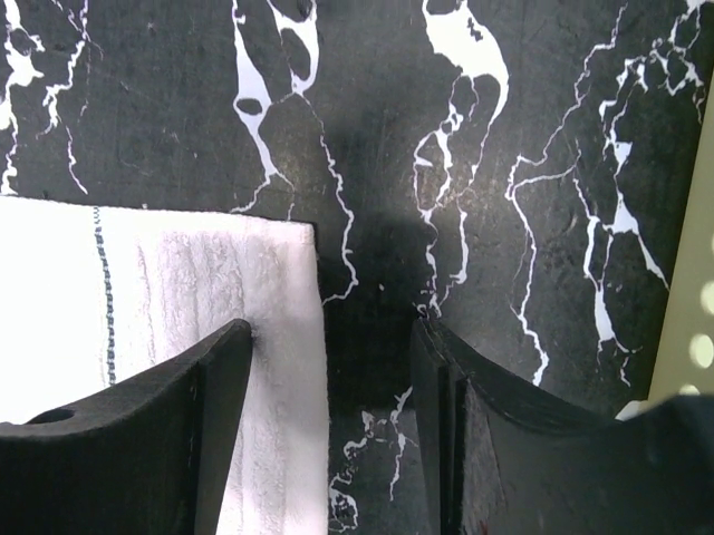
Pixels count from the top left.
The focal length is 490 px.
L/R of the towel at 48,295 w.r.t. gripper:
left
estimated depth of the towel at 48,295:
15 cm
